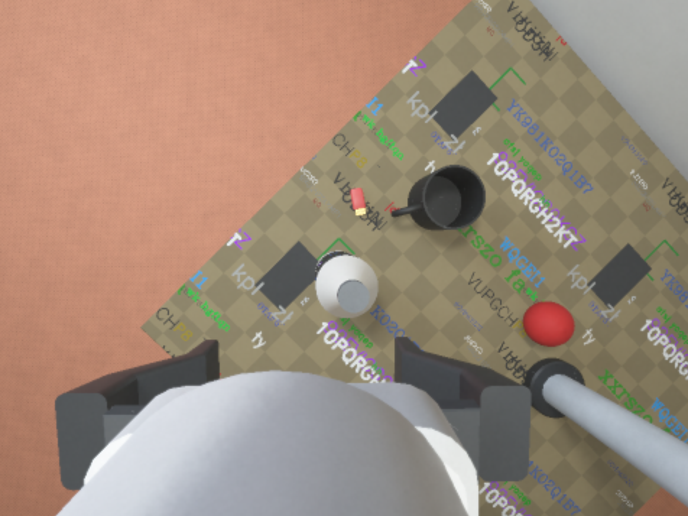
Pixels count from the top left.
Taking depth into account, what's the distance between the mug near (445,198) and the ball near (548,324)? Measure in cm. Tell me briefly.

Around 22.9 centimetres, point to point.

Would the ball near (548,324) be more than 34 centimetres from the camera in this shot?

yes

Determine whether the bottle near (349,291) is located at a distance greater than 20 centimetres from the camera.

yes

Distance of the mug near (445,198) from the lens? Measure in cm. Tell me briefly.

Somewhere near 55.9 centimetres.

Depth to the plug near (357,201), please. Measure in cm. Tell me briefly.

It's about 54.3 centimetres away.

The point at (77,321) is how far from the plug near (357,201)? Measure in cm. Tell me briefly.

The distance is about 126.6 centimetres.

